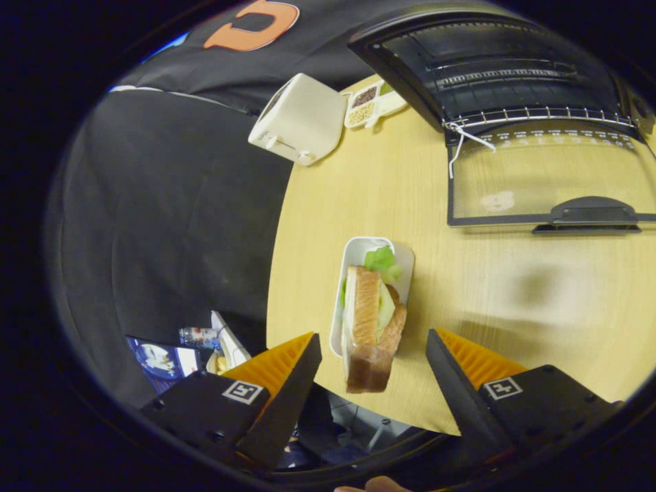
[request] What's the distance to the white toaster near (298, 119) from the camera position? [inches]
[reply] 12.8 inches
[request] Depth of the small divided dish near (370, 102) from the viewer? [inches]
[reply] 13.0 inches
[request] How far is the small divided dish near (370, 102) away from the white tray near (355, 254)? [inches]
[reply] 12.9 inches
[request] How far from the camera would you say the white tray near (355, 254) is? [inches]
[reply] 10.1 inches
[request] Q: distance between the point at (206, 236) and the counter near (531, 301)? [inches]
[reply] 39.6 inches
